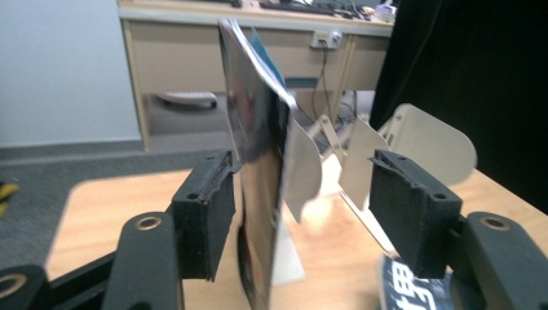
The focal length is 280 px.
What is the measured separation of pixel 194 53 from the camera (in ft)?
4.60

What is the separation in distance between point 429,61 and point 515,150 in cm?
57.0

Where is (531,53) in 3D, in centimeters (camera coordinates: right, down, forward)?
(102.6, -40.5, 111.3)

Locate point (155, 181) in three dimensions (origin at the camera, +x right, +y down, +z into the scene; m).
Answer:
(-0.202, 0.045, 0.475)

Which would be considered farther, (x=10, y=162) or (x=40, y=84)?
(x=10, y=162)

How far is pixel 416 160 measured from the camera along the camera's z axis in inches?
17.67

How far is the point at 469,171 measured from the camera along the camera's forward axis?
37.1cm

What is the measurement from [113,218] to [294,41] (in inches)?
54.02

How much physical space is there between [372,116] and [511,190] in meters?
0.73

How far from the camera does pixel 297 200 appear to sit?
0.40 meters

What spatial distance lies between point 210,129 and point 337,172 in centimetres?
142.0

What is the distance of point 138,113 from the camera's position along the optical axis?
1.48m

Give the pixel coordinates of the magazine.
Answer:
(259, 194)

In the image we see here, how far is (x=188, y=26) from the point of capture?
131.8 cm

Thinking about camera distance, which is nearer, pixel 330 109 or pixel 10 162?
pixel 10 162

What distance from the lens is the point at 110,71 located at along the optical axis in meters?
1.32

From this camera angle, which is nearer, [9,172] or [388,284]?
[388,284]

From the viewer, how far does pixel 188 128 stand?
183.3cm
